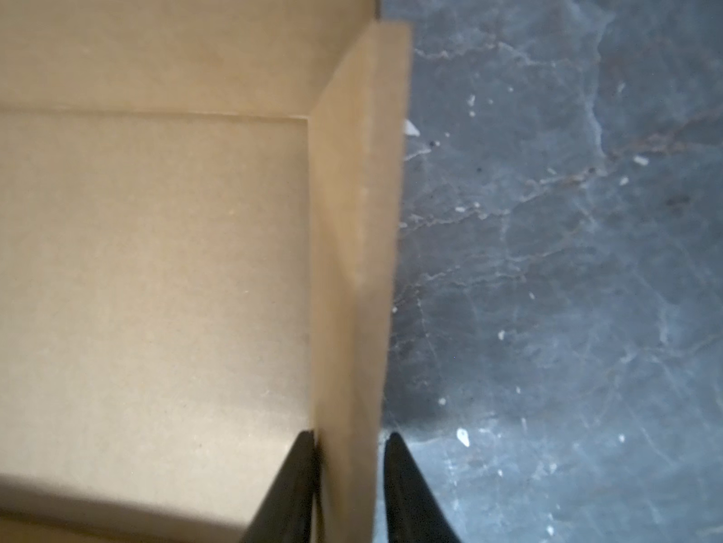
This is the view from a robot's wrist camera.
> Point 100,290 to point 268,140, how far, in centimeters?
7.7 cm
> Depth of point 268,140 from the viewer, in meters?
0.095 m
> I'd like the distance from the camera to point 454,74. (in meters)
0.101 m
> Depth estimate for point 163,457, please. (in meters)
0.110 m
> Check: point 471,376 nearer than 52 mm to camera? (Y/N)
N
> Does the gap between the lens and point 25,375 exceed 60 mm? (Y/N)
Y
